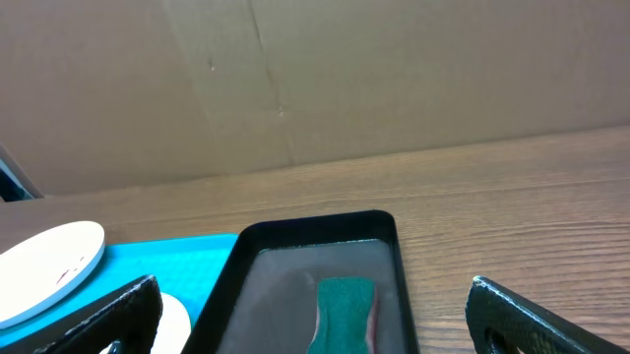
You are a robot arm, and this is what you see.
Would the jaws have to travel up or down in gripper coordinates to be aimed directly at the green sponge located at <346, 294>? Down.
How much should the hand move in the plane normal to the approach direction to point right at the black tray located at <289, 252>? Left: 3.0 cm, down: 18.4 cm.
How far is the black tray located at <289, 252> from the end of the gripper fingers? 31.6 cm.
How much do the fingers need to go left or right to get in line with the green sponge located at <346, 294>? Right: 3.0 cm.
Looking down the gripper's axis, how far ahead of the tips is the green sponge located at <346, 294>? 14.5 cm.
